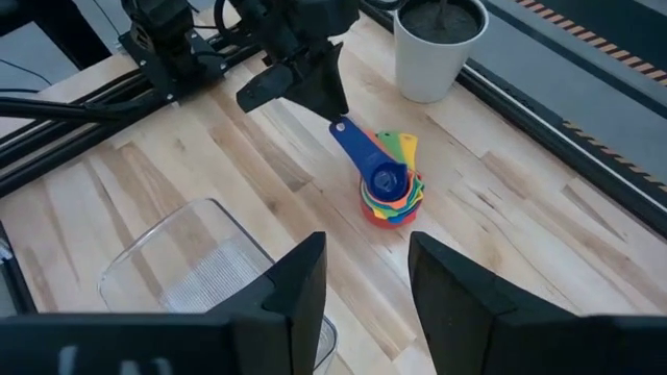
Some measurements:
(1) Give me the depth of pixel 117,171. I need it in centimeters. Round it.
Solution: 54
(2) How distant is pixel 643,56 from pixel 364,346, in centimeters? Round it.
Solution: 230
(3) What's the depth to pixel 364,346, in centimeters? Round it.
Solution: 42
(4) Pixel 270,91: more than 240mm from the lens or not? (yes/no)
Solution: yes
